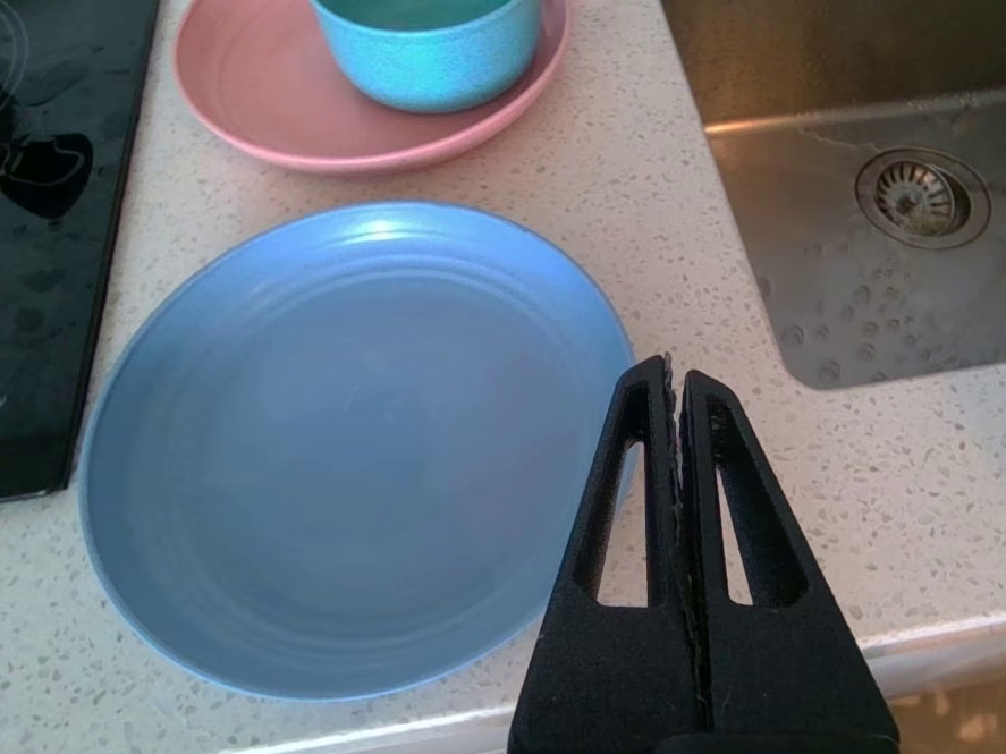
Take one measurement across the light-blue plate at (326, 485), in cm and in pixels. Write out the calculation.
True size ~ 20.3 cm
Endpoints: (253, 692), (428, 203)
Size in the image = sqrt((428 - 253)**2 + (692 - 203)**2) = 519 px
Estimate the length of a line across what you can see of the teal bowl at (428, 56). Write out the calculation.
True size ~ 9.5 cm
Endpoints: (335, 56), (532, 56)
Size in the image = 532 - 335 = 197 px
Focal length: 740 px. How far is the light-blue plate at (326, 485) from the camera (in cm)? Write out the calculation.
Depth = focal length * true size / size in the image = 740 * 20.3 / 519 = 28.9 cm
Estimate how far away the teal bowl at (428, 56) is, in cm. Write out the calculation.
Depth = focal length * true size / size in the image = 740 * 9.5 / 197 = 35.7 cm
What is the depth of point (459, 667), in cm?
23.7
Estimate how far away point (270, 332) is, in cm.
31.4
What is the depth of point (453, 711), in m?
0.249
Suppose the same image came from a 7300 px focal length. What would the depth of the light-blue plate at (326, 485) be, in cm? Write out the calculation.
Depth = focal length * true size / size in the image = 7300 * 20.3 / 519 = 285.5 cm
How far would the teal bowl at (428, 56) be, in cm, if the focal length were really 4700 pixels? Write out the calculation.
Depth = focal length * true size / size in the image = 4700 * 9.5 / 197 = 226.6 cm
